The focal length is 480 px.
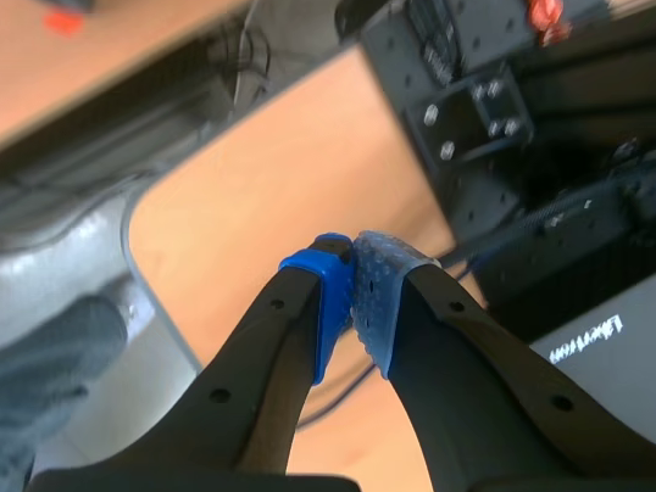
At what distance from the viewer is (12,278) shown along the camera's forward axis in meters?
1.06

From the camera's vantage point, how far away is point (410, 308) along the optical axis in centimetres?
10.0

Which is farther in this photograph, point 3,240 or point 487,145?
point 3,240

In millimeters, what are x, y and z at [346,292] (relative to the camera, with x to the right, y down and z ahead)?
(5, 12, 125)

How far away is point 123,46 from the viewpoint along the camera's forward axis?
355 millimetres

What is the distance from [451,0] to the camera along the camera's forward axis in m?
0.36

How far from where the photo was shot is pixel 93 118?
50.5 centimetres

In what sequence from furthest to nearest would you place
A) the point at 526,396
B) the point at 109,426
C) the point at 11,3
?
the point at 109,426 > the point at 11,3 > the point at 526,396

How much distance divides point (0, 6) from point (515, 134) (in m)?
0.38

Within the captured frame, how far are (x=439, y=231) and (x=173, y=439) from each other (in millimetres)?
362

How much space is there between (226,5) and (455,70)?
0.18 meters

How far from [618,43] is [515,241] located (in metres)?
0.19

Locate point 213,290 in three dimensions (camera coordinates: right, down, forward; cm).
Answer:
(-9.3, 3.6, 38.7)

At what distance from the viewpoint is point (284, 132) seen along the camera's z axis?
36.8cm

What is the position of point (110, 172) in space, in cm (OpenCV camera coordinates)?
(-34.0, -11.5, 73.1)

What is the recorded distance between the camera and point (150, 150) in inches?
29.46

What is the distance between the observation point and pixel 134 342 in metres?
1.11

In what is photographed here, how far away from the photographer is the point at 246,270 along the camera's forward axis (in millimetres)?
387

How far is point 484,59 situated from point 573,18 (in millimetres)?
80

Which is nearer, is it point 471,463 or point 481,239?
point 471,463

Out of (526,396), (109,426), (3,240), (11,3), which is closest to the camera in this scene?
(526,396)

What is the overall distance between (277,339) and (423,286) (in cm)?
3.4

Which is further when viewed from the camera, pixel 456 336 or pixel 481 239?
pixel 481 239
